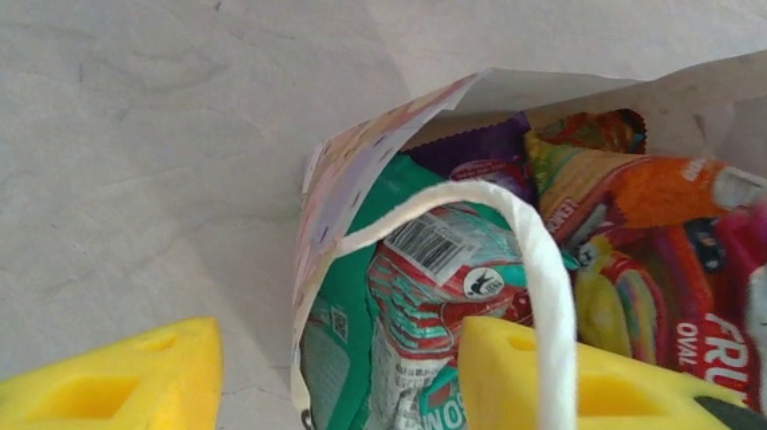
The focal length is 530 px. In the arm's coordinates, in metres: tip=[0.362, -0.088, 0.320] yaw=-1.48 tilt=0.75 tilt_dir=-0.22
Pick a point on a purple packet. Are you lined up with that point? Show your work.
Purple packet: at (486, 152)
Going straight down, the gripper lands at: (223, 299)
Gap right in the picture ~ 0.100 m
Gap up in the picture ~ 0.067 m
Picture right, in the arm's axes = (cos(yaw), sin(yaw)) = (cos(-1.48), sin(-1.48)) = (0.091, -0.996)
Picture up, in the arm's axes = (-sin(yaw), cos(yaw)) = (0.996, 0.091)
Move = gap right * picture right + gap up * picture up = 0.100 * (0.091, -0.996) + 0.067 * (0.996, 0.091) = (0.076, -0.094) m
Goal = tip + move = (0.362, -0.088) + (0.076, -0.094) = (0.438, -0.182) m
Distance to move = sqrt(0.076**2 + (-0.094)**2) = 0.121 m
Lined up (within 0.02 m)? 0.121 >= 0.02, so no
